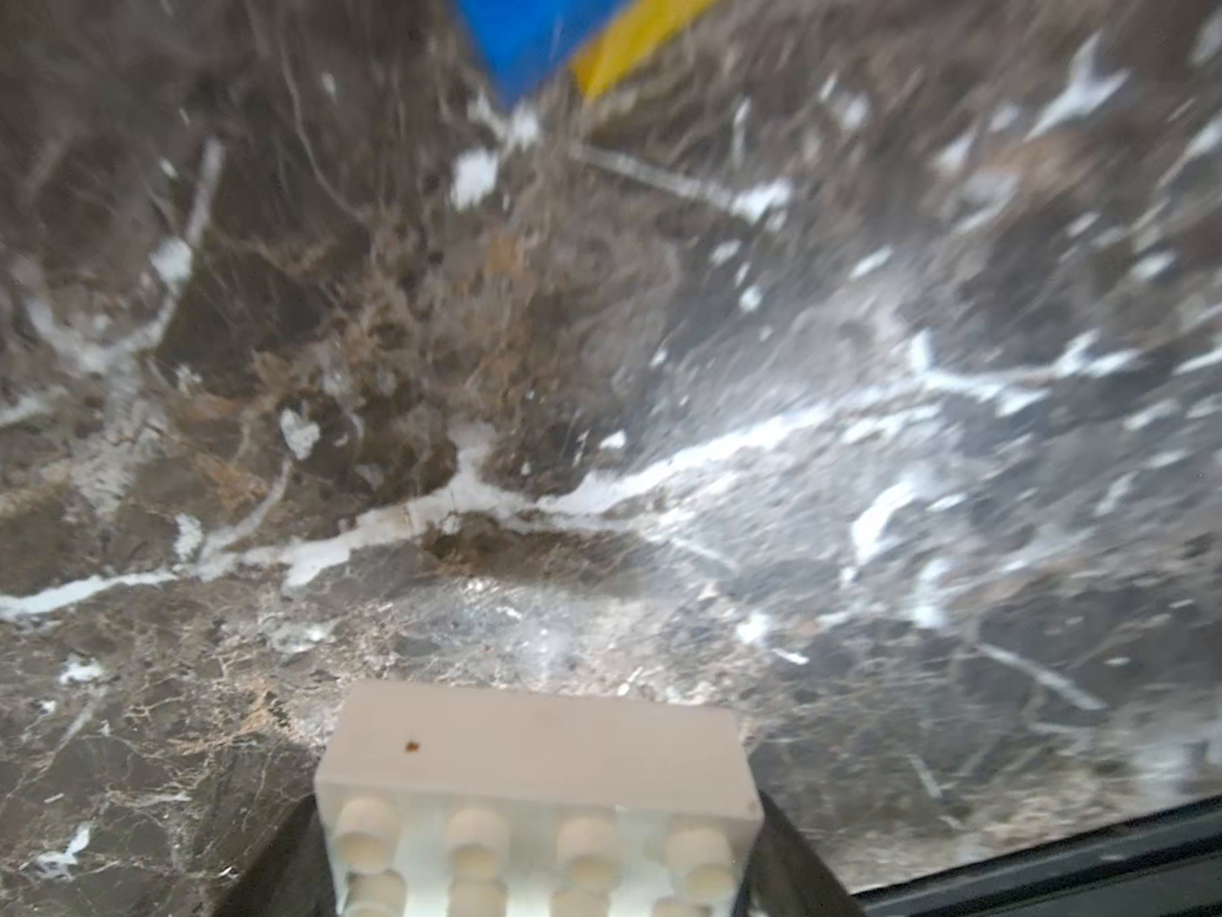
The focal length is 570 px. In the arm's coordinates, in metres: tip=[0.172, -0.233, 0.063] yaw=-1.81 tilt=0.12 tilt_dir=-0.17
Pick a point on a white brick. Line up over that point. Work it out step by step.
White brick: at (533, 766)
Spot straight below the gripper: (530, 827)
Gap right in the image ≈ 0.001 m
Gap up in the image ≈ 0.018 m
Image right, in the arm's axes = (cos(yaw), sin(yaw)) = (cos(-1.81), sin(-1.81)) = (-0.237, -0.972)
Image up, in the arm's axes = (-sin(yaw), cos(yaw)) = (0.972, -0.237)
Move = gap right · image right + gap up · image up = 0.001 · (-0.237, -0.972) + 0.018 · (0.972, -0.237) = (0.017, -0.005) m
Goal = tip + move = (0.172, -0.233) + (0.017, -0.005) = (0.189, -0.238) m
Distance to move = √(0.017² + (-0.005)²) = 0.018 m
Already lined up (within 0.02 m)? 0.018 < 0.02, so yes
